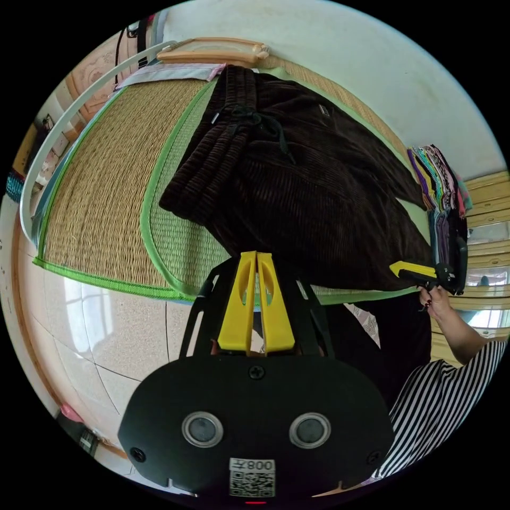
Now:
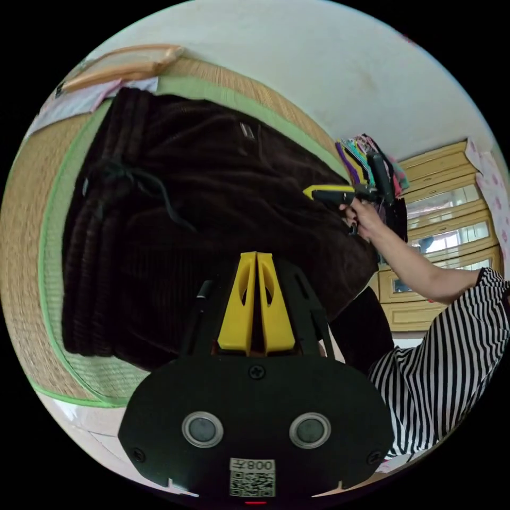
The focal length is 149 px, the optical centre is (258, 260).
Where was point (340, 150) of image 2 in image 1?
[411, 157]
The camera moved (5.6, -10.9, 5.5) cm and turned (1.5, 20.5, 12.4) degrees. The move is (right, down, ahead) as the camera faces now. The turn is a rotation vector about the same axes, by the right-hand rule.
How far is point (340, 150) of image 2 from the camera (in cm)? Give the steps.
Same point in image 1: (411, 157)
Lens distortion: too large to triangulate
Estimated depth: about 93.7 cm
